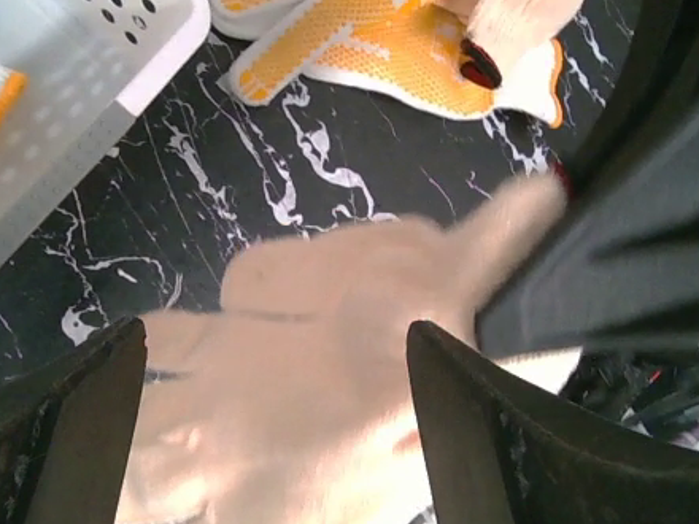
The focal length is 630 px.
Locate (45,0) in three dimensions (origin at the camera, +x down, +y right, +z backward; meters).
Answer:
(-0.132, -0.153, -0.295)

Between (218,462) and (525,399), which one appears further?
(218,462)

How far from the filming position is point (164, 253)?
0.318 m

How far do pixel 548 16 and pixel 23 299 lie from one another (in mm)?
359

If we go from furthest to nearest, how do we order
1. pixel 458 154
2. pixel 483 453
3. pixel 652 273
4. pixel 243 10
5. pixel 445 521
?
pixel 458 154
pixel 243 10
pixel 652 273
pixel 445 521
pixel 483 453

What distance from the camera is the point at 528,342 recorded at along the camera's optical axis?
164mm

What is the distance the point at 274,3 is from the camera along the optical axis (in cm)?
35.0

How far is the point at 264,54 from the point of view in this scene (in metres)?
0.352

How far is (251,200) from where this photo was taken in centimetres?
34.8

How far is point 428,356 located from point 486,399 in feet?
0.118

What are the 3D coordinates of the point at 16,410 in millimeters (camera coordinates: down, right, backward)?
(21, -47, -83)

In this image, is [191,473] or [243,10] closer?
[191,473]

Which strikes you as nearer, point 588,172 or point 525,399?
point 525,399

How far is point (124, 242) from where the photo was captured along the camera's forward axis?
0.307 meters

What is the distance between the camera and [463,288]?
0.170 m

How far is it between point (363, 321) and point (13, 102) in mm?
217

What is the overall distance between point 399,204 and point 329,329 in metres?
0.226

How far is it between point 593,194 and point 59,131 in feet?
0.818

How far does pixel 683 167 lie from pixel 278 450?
0.419ft

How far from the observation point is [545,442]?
0.258 feet

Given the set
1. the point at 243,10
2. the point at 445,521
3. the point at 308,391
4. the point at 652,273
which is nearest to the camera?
the point at 445,521

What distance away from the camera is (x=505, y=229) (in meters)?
0.167

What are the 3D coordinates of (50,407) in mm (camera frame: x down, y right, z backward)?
(21, -43, -86)
